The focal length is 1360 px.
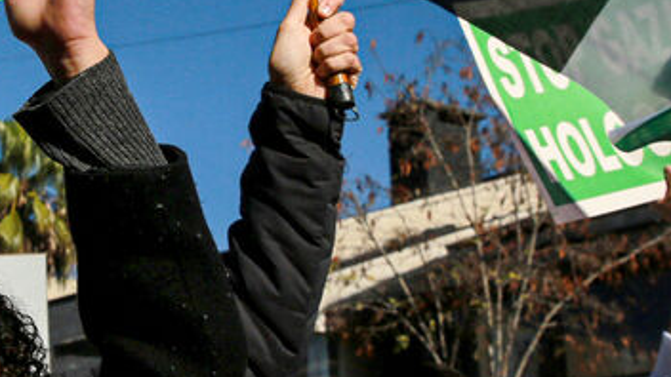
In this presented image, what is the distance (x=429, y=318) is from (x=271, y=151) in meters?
16.9

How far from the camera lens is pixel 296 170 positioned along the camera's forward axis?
7.87 ft

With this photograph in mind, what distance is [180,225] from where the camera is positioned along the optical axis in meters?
1.79

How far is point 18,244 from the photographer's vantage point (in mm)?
28497

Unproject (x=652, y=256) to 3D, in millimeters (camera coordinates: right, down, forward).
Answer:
(3883, 827, 16582)

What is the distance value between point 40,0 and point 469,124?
53.5 ft

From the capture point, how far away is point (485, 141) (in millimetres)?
17988

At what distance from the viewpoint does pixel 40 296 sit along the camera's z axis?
19.4ft

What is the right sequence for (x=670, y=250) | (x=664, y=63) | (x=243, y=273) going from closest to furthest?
1. (x=243, y=273)
2. (x=664, y=63)
3. (x=670, y=250)

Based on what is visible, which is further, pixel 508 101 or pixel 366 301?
pixel 366 301

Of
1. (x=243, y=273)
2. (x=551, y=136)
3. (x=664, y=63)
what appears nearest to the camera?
(x=243, y=273)

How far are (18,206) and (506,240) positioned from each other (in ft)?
46.2

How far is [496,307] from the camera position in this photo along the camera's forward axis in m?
17.9

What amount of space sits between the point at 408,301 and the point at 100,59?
17.6m

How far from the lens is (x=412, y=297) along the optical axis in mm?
18455

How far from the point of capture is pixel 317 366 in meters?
22.1

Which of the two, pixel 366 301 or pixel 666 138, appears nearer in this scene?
pixel 666 138

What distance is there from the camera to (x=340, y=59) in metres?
2.46

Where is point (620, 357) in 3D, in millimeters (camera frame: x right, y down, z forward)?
(3622, 2141, 17282)

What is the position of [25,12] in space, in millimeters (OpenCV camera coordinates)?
(-420, -239, 1849)

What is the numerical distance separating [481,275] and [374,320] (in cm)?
280

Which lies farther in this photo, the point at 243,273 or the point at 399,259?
the point at 399,259

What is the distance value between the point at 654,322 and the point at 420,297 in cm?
353
